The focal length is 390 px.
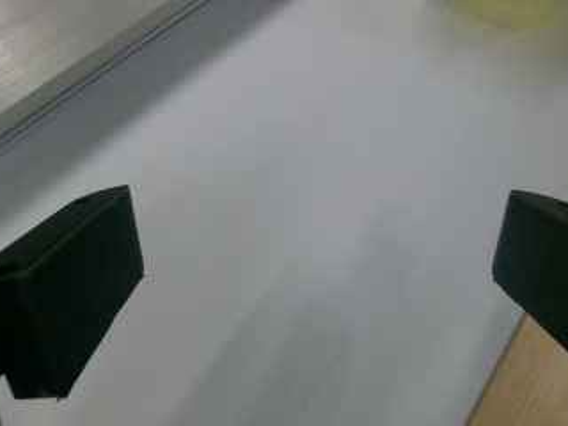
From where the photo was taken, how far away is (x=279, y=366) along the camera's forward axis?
13.6 cm

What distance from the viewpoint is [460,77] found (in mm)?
206

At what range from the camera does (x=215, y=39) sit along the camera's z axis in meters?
0.234

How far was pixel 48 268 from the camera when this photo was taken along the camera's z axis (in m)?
0.067

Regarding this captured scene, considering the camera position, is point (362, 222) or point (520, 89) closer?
point (362, 222)

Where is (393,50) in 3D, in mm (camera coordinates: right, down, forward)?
(63, -94, 220)

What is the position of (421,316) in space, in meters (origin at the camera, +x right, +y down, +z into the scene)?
(0.051, 0.039, 0.142)

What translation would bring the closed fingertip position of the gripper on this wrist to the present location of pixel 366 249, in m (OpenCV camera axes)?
(0.022, 0.013, 0.046)

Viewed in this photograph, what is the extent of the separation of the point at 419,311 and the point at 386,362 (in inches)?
0.92

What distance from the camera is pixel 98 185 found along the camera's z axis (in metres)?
0.183

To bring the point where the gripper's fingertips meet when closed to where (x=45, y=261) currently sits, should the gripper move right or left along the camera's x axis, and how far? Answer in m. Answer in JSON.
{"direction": "left", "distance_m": 0.053}

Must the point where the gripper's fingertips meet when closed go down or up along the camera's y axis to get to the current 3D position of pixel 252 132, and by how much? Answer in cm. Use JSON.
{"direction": "up", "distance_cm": 4.3}

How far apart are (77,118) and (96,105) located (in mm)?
12

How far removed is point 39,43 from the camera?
217 millimetres

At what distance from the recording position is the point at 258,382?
0.134m

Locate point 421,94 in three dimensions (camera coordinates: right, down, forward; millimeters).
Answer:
(72, -62, 200)

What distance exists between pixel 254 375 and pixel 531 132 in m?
0.169

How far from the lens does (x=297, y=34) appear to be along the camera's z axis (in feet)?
0.763

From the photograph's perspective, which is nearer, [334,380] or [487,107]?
[334,380]

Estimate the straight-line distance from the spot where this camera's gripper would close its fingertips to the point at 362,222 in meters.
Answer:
0.057

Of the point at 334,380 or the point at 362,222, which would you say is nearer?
the point at 334,380

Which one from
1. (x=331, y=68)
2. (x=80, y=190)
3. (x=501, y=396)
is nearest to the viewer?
(x=501, y=396)

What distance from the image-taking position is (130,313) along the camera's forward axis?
0.150 m

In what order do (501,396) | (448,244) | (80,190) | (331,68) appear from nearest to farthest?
(501,396) → (448,244) → (80,190) → (331,68)

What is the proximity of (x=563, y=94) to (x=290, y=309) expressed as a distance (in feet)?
0.587

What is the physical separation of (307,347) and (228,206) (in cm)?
7.0
